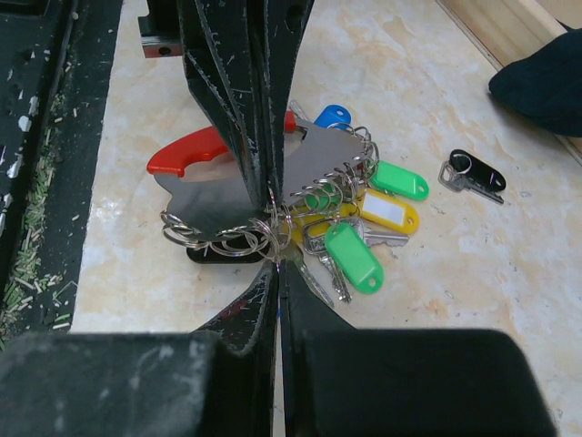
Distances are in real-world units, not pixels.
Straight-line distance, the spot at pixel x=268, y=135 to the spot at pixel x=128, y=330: 0.125 meters.
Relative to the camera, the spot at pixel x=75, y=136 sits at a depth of 0.245 meters.
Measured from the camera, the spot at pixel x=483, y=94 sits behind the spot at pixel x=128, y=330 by 0.132 meters.
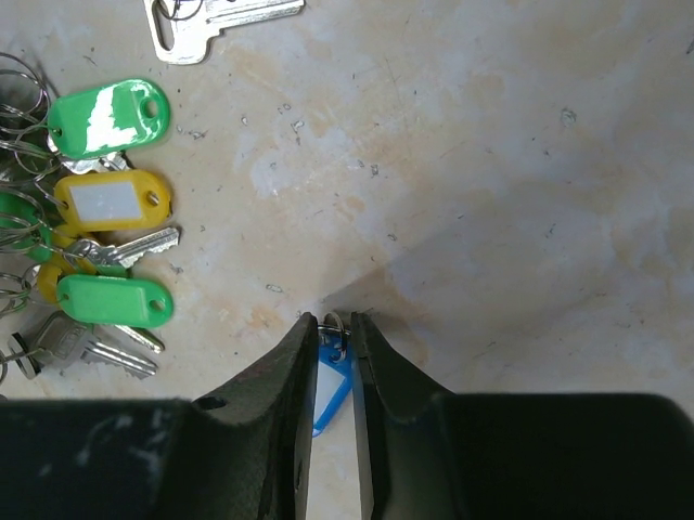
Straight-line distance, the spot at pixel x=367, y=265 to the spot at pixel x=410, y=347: 0.033 meters.
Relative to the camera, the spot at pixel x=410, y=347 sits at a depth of 0.150 meters.
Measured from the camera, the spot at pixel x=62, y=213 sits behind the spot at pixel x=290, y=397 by 0.086 meters.
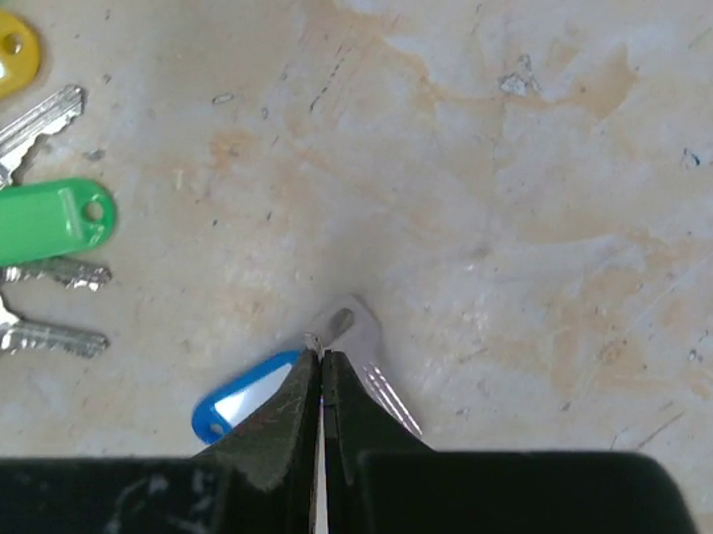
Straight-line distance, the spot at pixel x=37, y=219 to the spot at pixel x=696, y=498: 0.228 meters.
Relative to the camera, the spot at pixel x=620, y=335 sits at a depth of 0.165 meters.
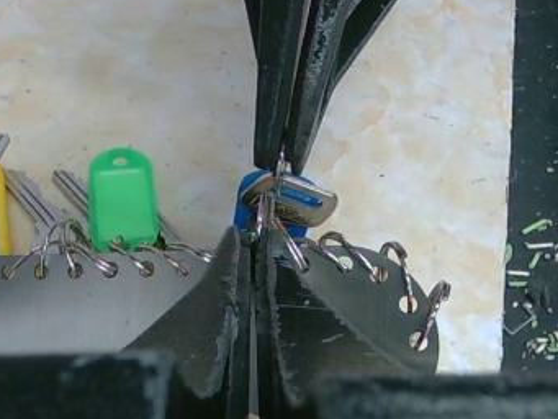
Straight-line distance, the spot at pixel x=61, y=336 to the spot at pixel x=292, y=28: 0.094 meters.
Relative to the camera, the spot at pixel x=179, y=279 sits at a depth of 0.161 meters.
